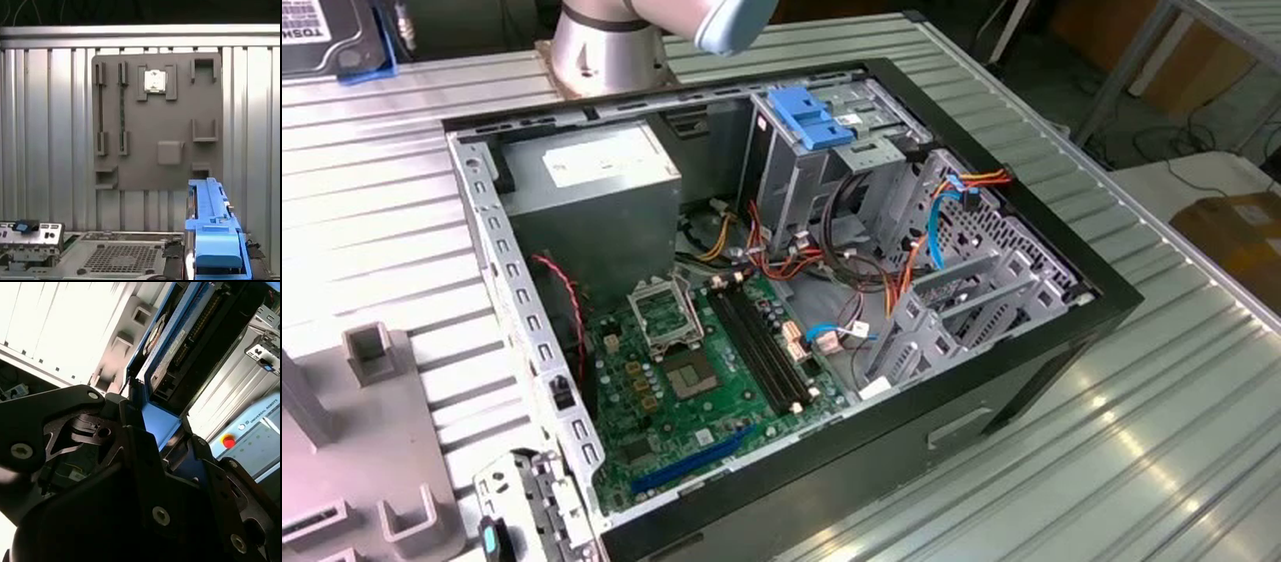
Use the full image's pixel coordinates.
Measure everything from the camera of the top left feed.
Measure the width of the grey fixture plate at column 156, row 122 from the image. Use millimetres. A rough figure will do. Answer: Probably around 205 millimeters.
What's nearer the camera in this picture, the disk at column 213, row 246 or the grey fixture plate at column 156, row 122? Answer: The disk.
